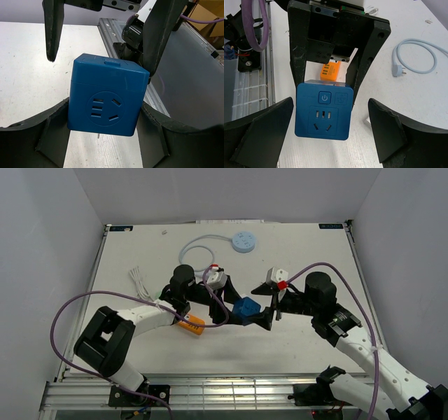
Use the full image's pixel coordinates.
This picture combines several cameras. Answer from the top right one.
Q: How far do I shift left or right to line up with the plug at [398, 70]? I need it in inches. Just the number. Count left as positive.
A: -7.7
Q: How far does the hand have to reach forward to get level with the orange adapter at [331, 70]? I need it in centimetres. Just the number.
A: 21.5
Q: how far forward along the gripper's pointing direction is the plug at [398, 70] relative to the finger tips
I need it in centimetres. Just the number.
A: 22.3
